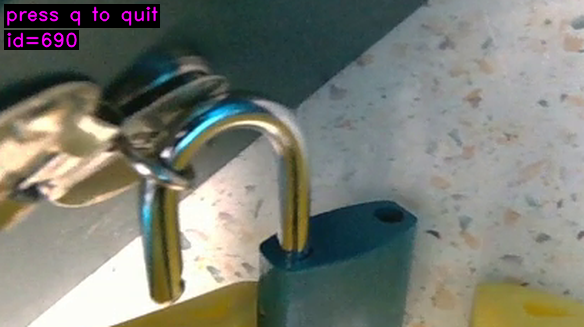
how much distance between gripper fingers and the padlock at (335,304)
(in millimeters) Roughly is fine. 15 mm.
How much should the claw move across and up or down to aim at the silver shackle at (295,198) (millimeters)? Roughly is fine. 11 mm left / 27 mm up.
